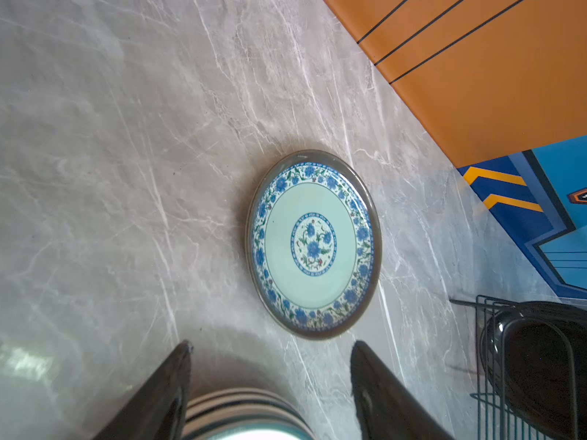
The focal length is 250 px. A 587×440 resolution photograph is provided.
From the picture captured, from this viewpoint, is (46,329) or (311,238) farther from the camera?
(311,238)

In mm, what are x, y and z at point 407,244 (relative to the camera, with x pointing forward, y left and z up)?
(323, -141, -28)

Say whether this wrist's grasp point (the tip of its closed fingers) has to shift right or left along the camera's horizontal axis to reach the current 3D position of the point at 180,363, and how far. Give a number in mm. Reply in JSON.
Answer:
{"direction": "left", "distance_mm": 28}

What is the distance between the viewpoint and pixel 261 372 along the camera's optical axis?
0.191m

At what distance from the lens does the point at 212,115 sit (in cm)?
18.7

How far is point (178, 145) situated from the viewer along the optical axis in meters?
0.170

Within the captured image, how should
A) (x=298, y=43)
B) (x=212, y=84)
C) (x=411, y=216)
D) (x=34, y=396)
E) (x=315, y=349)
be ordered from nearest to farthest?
(x=34, y=396)
(x=212, y=84)
(x=315, y=349)
(x=298, y=43)
(x=411, y=216)

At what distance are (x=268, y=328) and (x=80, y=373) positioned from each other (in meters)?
0.121

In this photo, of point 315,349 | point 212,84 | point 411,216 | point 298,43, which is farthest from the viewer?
point 411,216

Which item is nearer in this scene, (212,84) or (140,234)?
(140,234)

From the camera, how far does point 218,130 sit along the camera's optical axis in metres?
0.189

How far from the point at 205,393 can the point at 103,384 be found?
0.062 m

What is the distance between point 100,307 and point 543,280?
0.839 m

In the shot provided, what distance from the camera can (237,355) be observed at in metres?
0.181

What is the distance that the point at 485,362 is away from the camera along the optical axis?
0.381m

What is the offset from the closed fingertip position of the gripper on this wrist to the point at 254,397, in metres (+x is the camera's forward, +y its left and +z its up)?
(0.066, 0.017, -0.059)

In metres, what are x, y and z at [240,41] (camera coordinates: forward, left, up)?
(0.208, 0.047, 0.145)

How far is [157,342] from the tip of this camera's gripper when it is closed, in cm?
9.9

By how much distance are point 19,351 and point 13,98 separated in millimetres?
126

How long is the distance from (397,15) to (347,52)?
7.1 cm

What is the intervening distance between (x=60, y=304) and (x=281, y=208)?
0.514 feet

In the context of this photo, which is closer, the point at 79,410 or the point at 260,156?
the point at 79,410

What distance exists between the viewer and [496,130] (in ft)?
1.254

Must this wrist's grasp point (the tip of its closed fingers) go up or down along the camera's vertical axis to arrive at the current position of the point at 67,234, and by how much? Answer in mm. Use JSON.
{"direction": "up", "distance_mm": 42}

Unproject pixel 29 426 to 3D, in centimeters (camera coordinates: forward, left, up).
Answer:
(11.4, 13.4, -9.8)

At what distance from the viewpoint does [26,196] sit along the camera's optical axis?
12.0 cm

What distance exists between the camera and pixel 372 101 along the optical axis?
0.310m
